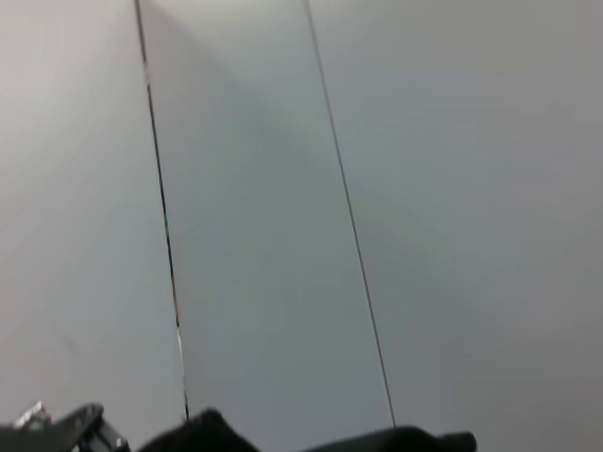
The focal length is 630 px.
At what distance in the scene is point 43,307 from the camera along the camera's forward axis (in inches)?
33.62

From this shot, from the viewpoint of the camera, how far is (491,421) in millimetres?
566

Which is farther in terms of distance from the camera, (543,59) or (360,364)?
(360,364)

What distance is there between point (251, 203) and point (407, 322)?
302 mm

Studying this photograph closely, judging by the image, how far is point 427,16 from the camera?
595mm

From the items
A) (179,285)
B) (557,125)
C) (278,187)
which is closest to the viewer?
(557,125)

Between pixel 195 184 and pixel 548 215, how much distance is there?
1.834 ft

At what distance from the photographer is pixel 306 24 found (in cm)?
73.7

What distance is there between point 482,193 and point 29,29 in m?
0.70

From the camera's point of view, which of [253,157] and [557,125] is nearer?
[557,125]

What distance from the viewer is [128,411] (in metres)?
0.89

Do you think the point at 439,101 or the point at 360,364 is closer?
the point at 439,101

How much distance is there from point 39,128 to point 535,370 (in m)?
0.72

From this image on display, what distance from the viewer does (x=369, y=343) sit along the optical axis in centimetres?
70.1

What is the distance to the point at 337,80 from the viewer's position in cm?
70.0

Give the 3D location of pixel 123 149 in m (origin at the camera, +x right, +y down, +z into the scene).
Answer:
(-0.272, -0.117, 0.982)

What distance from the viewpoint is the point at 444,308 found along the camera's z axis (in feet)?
1.97

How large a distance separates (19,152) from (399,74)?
54.4 centimetres

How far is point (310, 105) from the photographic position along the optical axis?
741mm

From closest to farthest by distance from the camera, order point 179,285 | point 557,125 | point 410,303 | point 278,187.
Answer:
point 557,125, point 410,303, point 278,187, point 179,285

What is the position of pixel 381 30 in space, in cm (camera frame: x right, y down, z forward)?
(8.0, -19.6, 64.2)

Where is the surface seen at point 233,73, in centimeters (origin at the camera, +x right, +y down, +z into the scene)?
(-9.0, -20.2, 85.0)

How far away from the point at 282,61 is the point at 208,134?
18.6 centimetres
